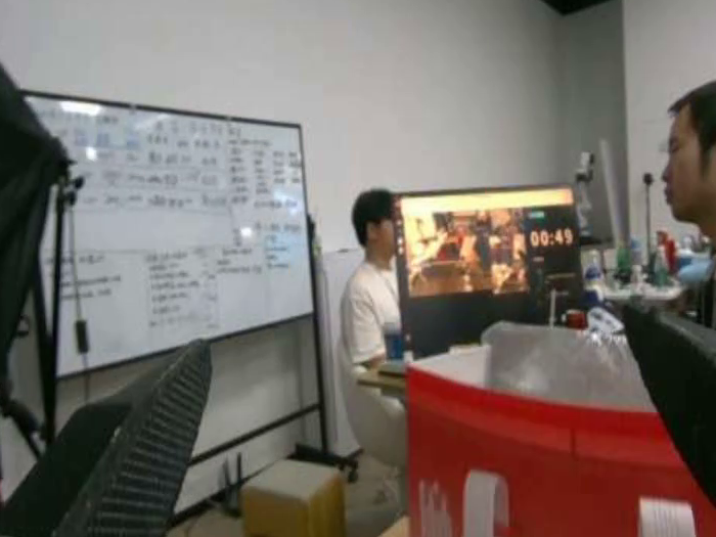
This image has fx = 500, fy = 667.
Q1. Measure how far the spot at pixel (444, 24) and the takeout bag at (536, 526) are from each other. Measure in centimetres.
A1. 435.3 cm

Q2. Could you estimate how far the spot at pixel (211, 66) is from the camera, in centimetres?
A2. 267.6 cm

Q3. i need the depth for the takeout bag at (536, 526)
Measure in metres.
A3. 0.290 m

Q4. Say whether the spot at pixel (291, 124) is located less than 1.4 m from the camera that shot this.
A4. No

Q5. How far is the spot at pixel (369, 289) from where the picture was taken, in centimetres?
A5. 218.7 cm

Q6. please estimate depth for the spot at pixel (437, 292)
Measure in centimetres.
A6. 149.2 cm

